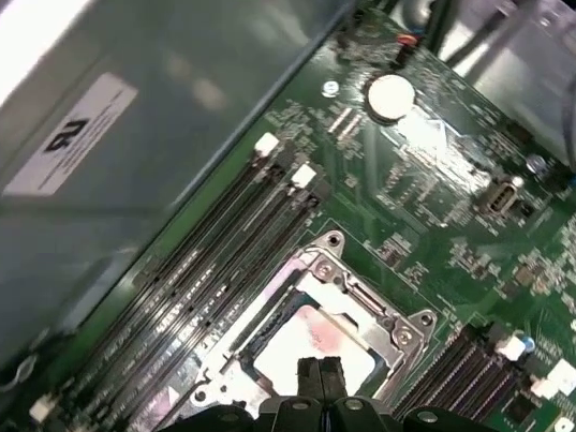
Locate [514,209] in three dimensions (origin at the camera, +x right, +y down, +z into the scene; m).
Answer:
(0.104, -0.003, 0.193)

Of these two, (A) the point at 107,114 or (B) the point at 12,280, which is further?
(B) the point at 12,280

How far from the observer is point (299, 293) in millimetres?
192

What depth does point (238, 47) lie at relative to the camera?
12.3 centimetres

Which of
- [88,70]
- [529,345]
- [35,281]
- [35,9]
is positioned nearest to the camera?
[35,9]

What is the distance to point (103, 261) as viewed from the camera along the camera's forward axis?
16.9 centimetres

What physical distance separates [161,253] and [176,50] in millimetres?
120

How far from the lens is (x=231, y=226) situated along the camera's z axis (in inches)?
7.66

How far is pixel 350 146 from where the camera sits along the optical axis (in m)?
0.20

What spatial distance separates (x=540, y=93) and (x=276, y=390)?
0.630 feet

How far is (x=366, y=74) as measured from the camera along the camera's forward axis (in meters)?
0.20

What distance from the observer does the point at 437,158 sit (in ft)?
0.64

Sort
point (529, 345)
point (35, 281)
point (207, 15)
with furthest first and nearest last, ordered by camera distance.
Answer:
point (529, 345) → point (35, 281) → point (207, 15)

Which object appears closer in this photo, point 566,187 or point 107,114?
point 107,114

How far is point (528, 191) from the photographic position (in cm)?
19.5

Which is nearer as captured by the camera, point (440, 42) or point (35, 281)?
point (35, 281)

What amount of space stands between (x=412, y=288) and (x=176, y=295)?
0.355 ft

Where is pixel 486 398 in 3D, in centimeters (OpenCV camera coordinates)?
(8.9, 8.2, 19.1)

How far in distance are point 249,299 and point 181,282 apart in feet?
0.10

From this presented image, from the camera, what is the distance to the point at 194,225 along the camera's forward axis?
196 mm

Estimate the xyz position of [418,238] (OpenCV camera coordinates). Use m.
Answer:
(0.060, 0.010, 0.196)

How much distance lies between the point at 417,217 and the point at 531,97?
0.286ft

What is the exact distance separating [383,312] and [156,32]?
0.15 m
